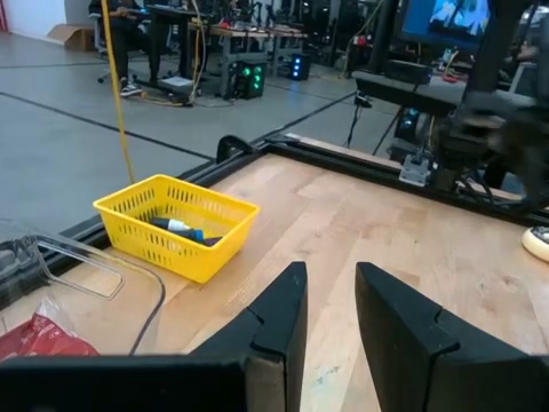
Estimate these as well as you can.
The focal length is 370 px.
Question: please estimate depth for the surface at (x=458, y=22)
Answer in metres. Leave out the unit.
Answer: 1.00

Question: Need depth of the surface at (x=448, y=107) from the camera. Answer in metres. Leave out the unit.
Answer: 0.96

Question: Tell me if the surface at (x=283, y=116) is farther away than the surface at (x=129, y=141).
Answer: Yes

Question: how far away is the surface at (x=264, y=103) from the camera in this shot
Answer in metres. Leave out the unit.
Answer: 4.82

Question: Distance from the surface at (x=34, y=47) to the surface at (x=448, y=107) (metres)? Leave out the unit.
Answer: 6.29

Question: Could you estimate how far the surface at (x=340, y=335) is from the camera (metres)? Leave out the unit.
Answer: 0.36

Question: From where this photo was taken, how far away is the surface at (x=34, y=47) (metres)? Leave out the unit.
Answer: 5.48

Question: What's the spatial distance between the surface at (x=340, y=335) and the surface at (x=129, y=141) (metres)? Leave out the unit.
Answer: 2.97

